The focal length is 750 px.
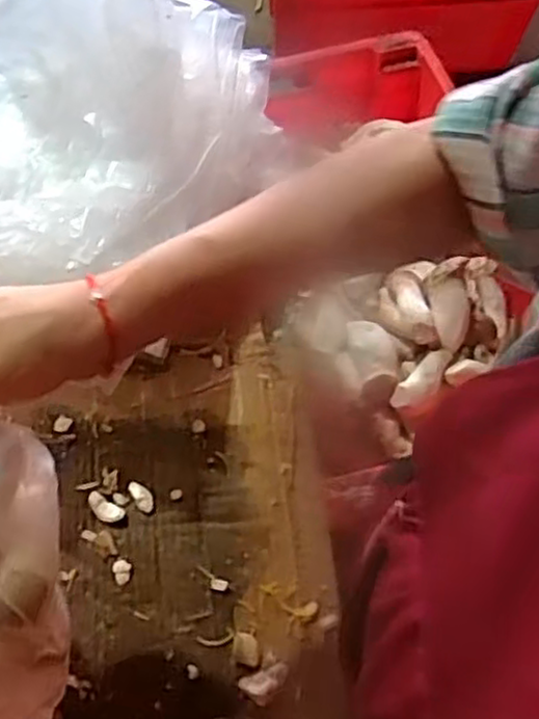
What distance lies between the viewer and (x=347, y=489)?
2.570 ft

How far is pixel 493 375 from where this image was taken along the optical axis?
32.4cm

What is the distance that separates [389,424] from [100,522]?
16.90 inches

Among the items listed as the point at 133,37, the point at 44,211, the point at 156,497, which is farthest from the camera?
the point at 156,497

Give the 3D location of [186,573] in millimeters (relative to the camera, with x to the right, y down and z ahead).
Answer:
(-59, 140, 534)

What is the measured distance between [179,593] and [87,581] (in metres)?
0.063

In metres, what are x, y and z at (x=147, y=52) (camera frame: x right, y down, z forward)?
(-0.087, -0.221, 0.503)

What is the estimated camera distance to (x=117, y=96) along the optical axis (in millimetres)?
512

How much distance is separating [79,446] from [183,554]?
0.109 meters

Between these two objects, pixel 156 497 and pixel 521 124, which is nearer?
pixel 521 124

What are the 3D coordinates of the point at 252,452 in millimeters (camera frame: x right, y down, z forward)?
(-14, 63, 565)

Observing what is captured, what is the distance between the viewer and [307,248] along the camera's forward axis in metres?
0.365

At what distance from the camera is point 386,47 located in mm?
986

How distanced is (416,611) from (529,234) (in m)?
0.203

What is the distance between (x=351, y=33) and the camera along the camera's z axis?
5.081 ft

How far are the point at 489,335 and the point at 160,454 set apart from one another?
19.45 inches

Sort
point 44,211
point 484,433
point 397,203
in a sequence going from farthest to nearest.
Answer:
point 44,211
point 397,203
point 484,433

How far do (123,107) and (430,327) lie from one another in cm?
46.7

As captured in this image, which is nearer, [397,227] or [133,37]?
[397,227]

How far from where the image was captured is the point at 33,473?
34.9 centimetres

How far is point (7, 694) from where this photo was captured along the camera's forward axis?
347 mm

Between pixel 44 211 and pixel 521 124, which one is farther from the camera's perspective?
pixel 44 211

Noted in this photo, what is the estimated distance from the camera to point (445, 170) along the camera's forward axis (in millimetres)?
363
